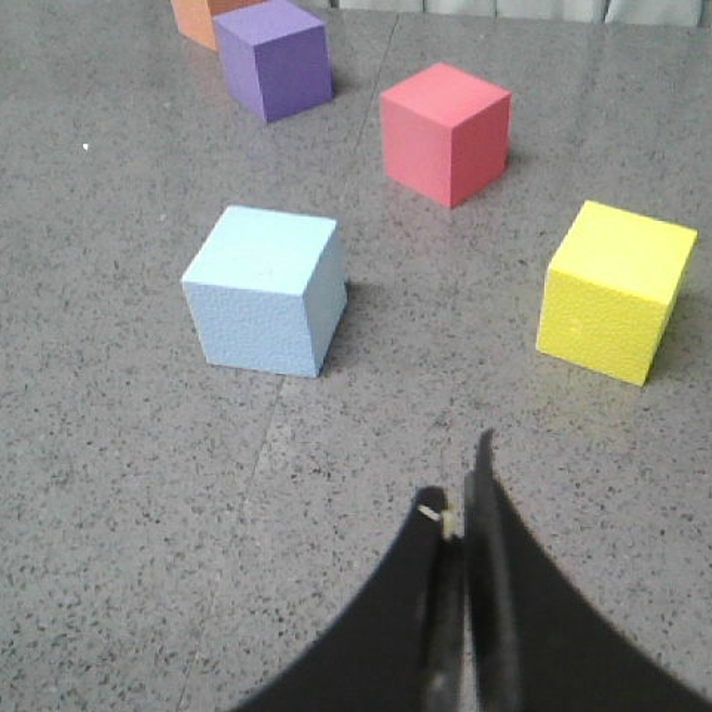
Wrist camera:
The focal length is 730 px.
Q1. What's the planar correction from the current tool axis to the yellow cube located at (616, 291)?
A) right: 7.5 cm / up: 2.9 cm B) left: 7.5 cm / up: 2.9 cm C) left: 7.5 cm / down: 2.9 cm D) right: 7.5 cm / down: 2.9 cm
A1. D

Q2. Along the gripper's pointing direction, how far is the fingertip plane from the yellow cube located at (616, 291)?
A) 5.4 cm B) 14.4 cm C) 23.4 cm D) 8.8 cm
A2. C

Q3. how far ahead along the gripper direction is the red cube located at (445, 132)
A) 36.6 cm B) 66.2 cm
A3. A

